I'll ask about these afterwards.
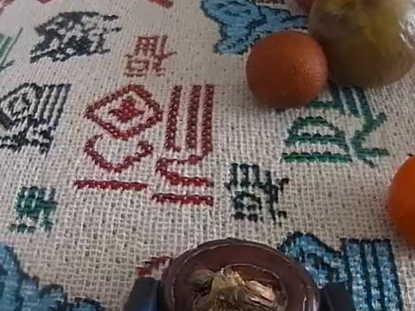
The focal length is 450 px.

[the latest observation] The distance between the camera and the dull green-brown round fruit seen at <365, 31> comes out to 163mm.
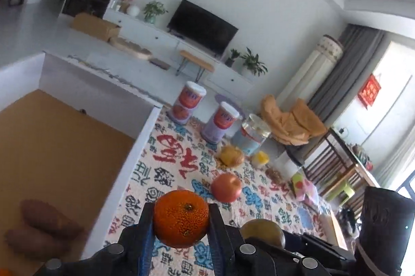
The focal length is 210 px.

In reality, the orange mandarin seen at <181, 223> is 29mm wide.
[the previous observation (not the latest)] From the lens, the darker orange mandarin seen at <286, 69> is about 165mm away.
